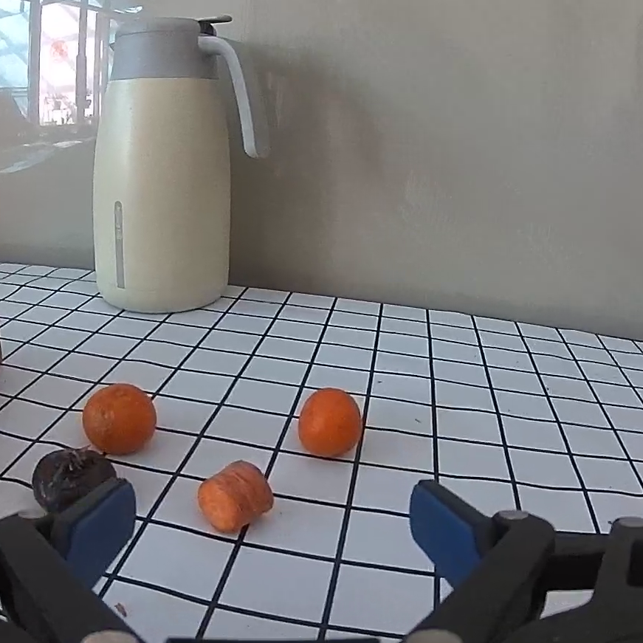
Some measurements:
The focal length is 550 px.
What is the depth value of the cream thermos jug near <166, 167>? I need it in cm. About 45.3cm.
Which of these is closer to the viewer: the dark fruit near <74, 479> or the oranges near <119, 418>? The dark fruit.
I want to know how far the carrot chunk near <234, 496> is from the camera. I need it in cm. About 25.1cm.
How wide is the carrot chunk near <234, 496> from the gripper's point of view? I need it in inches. About 1.4in.
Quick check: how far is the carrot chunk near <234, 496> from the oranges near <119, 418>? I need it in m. About 0.086m.
